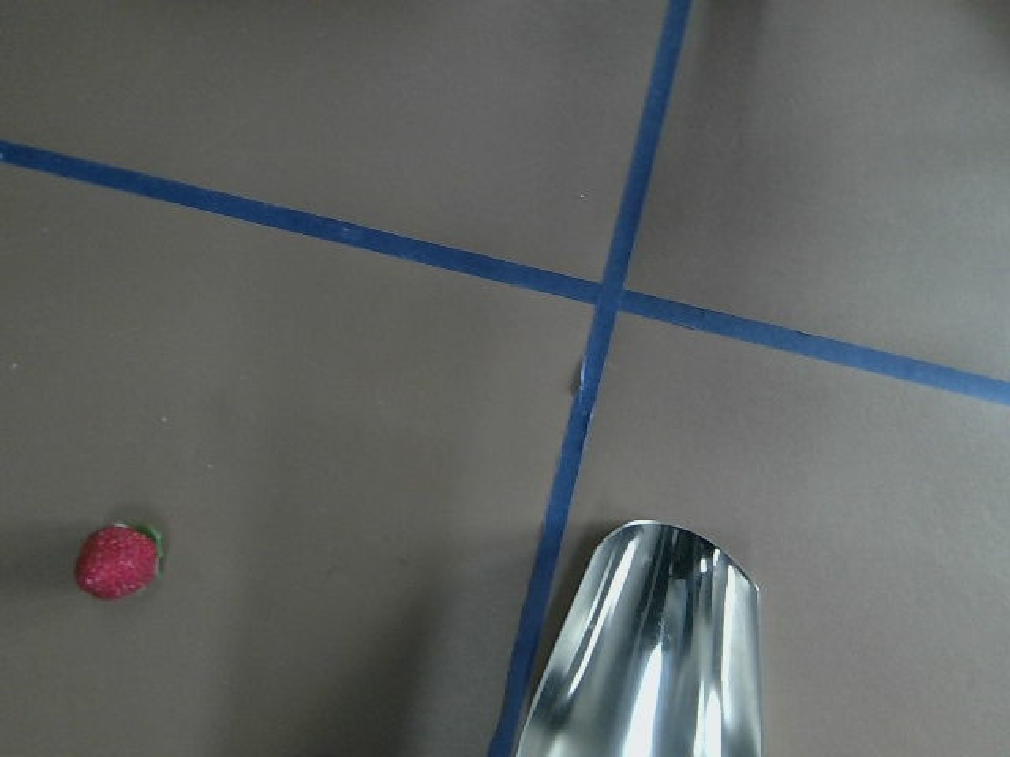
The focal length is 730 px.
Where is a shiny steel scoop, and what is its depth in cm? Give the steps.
Pixel: (625, 645)
Edge pixels: (557, 639), (758, 639)
Size in pixels = 758 − 557 = 201 px
Actual size ≈ 8.8 cm
Depth = focal length × actual size / size in pixels = 730 × 8.8 / 201 = 32.0 cm
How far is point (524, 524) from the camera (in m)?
0.326
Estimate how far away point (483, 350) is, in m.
0.327
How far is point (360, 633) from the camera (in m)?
0.326
